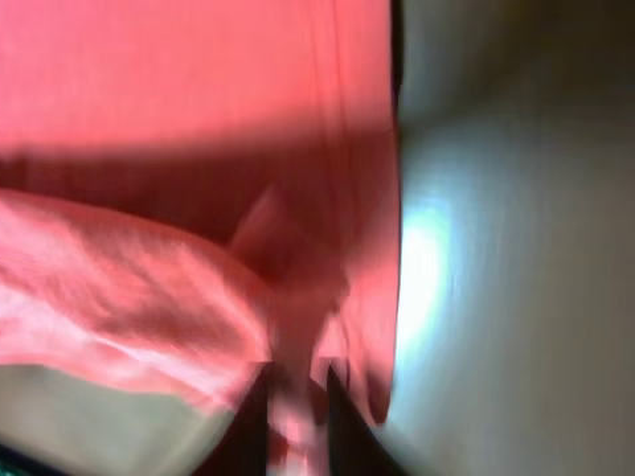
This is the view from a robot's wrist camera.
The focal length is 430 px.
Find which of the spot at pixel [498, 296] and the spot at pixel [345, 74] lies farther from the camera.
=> the spot at pixel [498, 296]
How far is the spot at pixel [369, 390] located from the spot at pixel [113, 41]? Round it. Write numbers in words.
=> fifteen centimetres
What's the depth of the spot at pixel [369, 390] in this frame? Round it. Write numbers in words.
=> seventeen centimetres
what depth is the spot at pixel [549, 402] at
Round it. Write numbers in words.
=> fourteen centimetres
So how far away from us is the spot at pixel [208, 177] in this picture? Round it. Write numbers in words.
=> fourteen centimetres
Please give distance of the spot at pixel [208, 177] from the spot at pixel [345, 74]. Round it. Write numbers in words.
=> six centimetres
